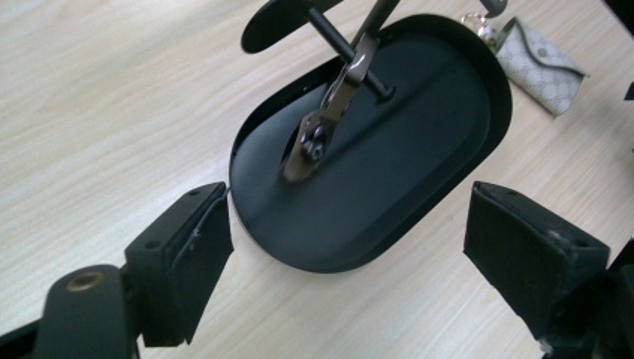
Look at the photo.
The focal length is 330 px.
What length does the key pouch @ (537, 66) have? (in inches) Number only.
4.2

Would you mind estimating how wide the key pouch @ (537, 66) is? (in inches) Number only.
2.2

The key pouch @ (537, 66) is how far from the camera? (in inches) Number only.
13.5

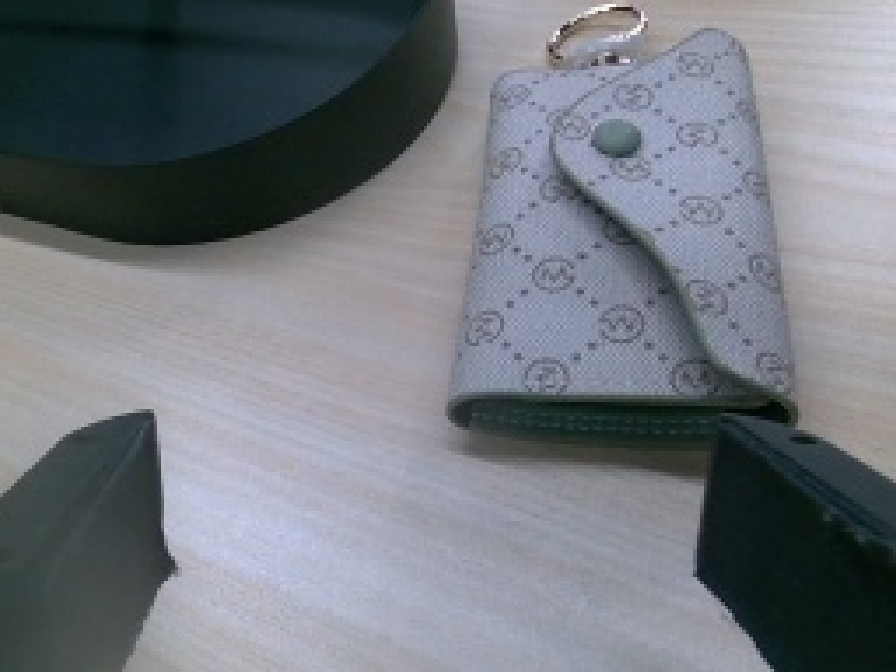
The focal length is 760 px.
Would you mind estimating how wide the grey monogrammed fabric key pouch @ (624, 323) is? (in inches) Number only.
2.4

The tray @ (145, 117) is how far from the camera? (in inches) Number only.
9.7

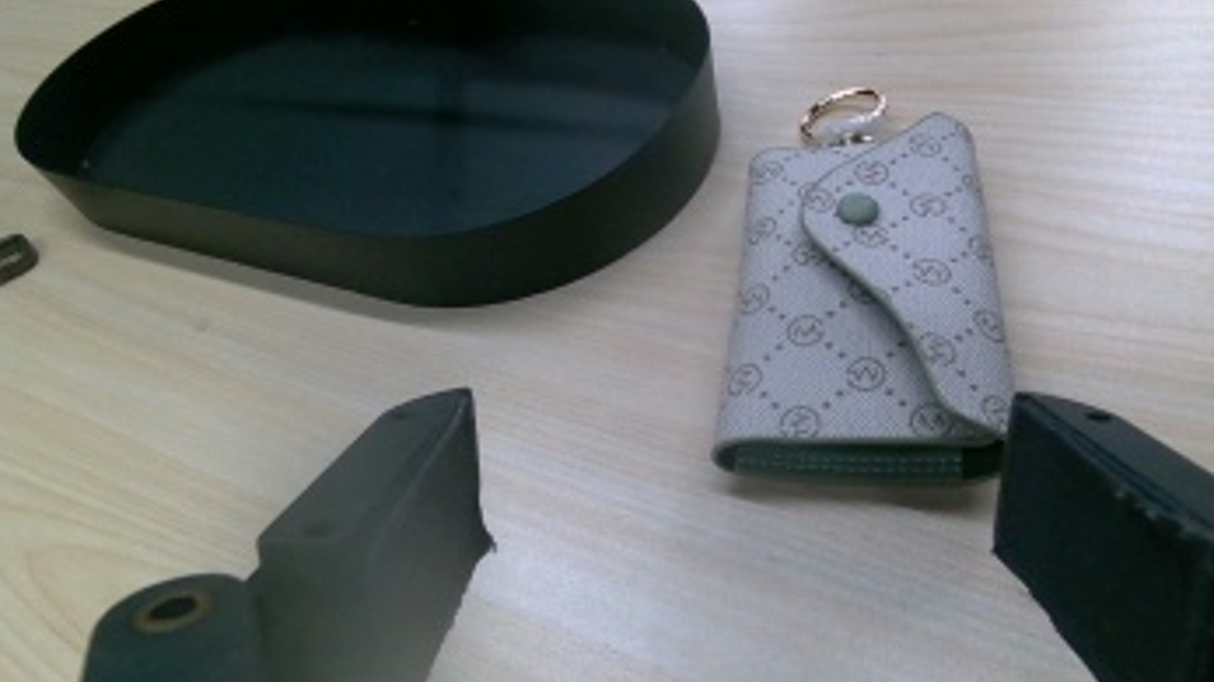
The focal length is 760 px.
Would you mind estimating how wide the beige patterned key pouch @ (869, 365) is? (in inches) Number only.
2.3

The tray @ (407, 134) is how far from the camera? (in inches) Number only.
11.6

